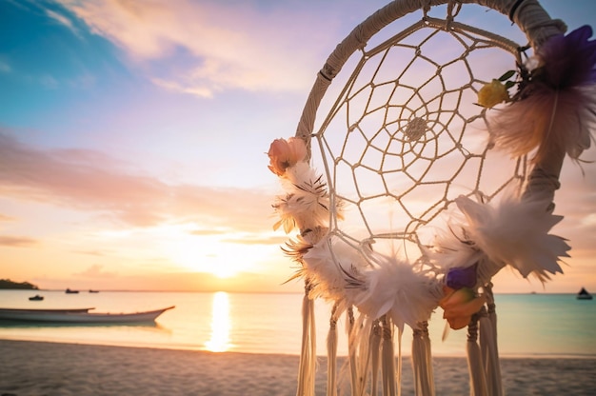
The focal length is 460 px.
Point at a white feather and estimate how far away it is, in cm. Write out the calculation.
Pixel: (516, 234)
Endpoints: (456, 202), (567, 256)
Span in the image = sqrt((567 - 456)^2 + (256 - 202)^2) = 123 px
True span ≈ 13.0 cm
Depth = focal length * true span / span in the image = 460 * 13.0 / 123 = 48.6 cm
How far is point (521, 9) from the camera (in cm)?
54.6
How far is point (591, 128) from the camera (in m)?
0.48
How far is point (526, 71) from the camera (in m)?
0.50
